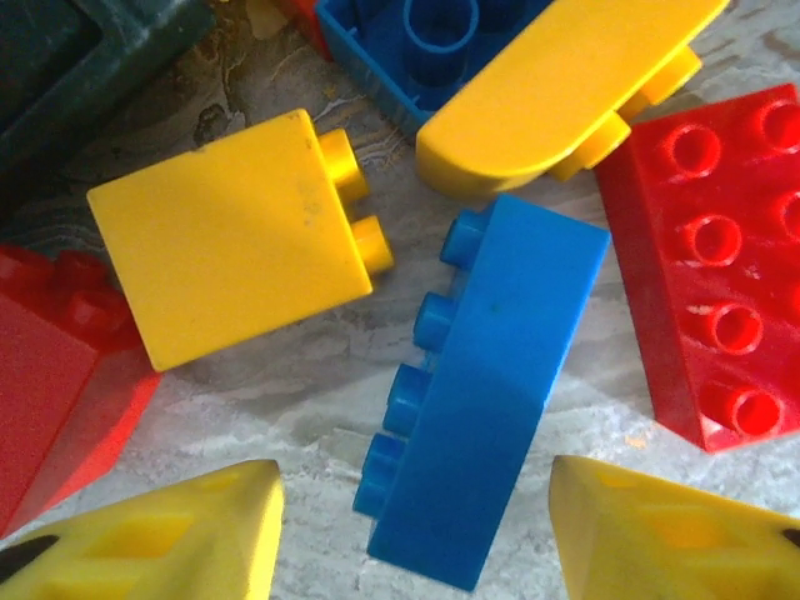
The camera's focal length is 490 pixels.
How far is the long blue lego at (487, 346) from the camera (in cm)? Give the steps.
Real span ≈ 6.3 cm
Edge pixels: (403, 567), (541, 207)
Apparent span = √((541 − 403)² + (567 − 207)²) = 386 px
Depth = focal length × real span ÷ apparent span = 490 × 6.3 ÷ 386 = 8.0 cm
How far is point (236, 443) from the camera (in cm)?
11.3
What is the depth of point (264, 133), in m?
0.078
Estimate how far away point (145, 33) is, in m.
0.076
